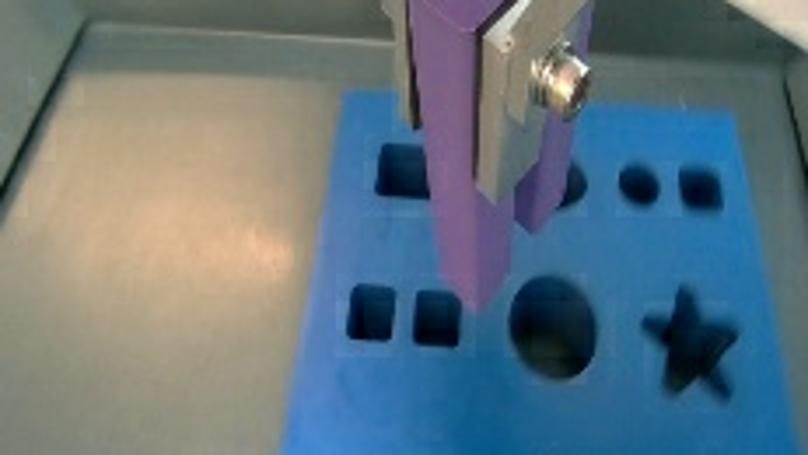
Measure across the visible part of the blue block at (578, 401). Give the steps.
Physical size ≈ 22.8 cm
Edge pixels: (294, 386), (787, 412)
Size in the image = √((787 − 294)² + (412 − 386)²) = 494 px
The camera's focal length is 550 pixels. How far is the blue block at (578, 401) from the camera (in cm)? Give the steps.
Distance from the camera = focal length × physical size ÷ size in the image = 550 × 22.8 ÷ 494 = 25.4 cm
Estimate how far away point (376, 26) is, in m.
0.415
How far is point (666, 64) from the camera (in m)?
0.403
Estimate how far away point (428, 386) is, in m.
0.257
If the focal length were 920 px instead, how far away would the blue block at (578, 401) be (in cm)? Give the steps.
Distance from the camera = focal length × physical size ÷ size in the image = 920 × 22.8 ÷ 494 = 42.5 cm
